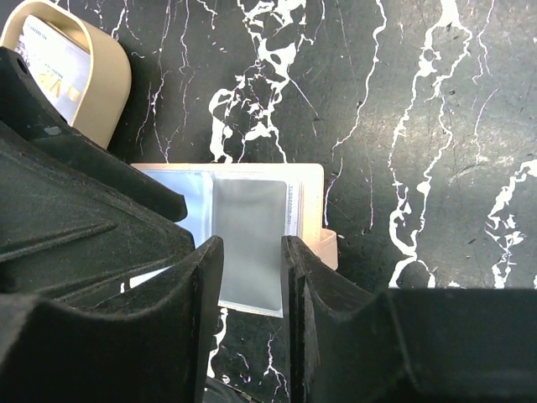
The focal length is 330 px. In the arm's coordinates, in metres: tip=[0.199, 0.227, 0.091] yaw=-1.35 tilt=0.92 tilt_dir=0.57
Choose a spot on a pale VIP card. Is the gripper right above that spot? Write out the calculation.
Pale VIP card: at (59, 63)
Where the gripper would land: (295, 228)
Error right in the picture ≈ -0.173 m
Error up in the picture ≈ 0.118 m
Picture right, in the arm's axes = (cos(yaw), sin(yaw)) = (cos(-1.35), sin(-1.35)) = (0.219, -0.976)
Picture up, in the arm's axes = (-sin(yaw), cos(yaw)) = (0.976, 0.219)
Move = error right × picture right + error up × picture up = -0.173 × (0.219, -0.976) + 0.118 × (0.976, 0.219) = (0.077, 0.195) m
Goal = tip + move = (0.199, 0.227) + (0.077, 0.195) = (0.276, 0.422) m
Distance to move = √(0.077² + 0.195²) = 0.210 m
Lined up (within 0.02 m)? 0.210 ≥ 0.02, so no
